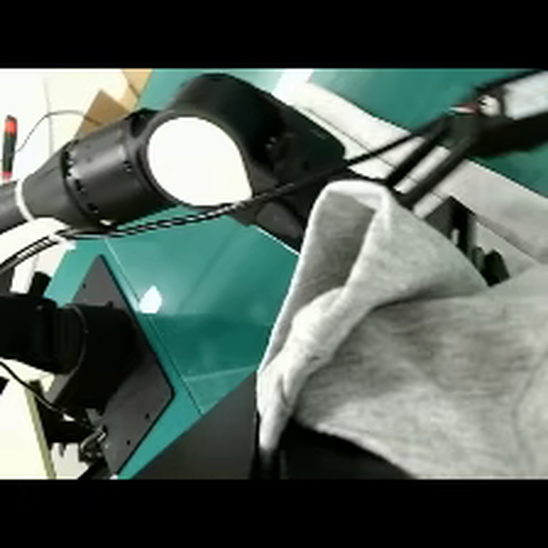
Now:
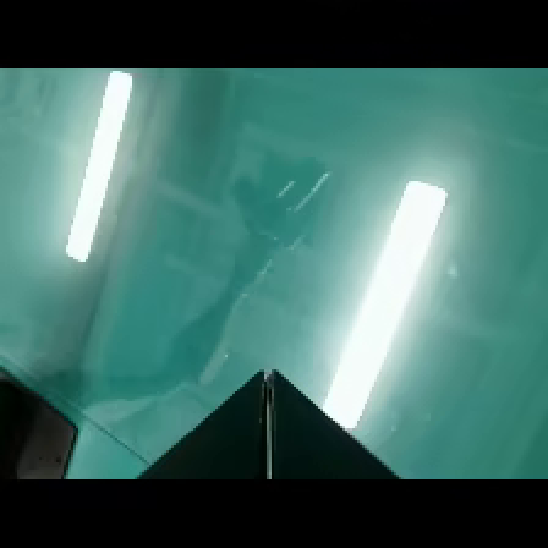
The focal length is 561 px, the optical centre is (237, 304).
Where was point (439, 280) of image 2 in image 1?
out of view
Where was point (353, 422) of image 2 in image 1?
out of view
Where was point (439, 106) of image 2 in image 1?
out of view
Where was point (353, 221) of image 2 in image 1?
out of view
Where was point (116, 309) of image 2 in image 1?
[249, 285]
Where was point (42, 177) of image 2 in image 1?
hidden
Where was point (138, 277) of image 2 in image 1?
[285, 262]
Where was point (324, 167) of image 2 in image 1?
out of view
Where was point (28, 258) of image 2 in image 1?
hidden
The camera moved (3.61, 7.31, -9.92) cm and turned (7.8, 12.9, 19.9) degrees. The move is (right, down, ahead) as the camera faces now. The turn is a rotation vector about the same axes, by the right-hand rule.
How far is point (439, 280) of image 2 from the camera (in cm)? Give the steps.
In image 1: out of view, so can't triangulate
Depth by eye ≈ 47.3 cm
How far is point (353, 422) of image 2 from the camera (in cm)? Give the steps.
In image 1: out of view, so can't triangulate
Depth by eye ≈ 52.1 cm
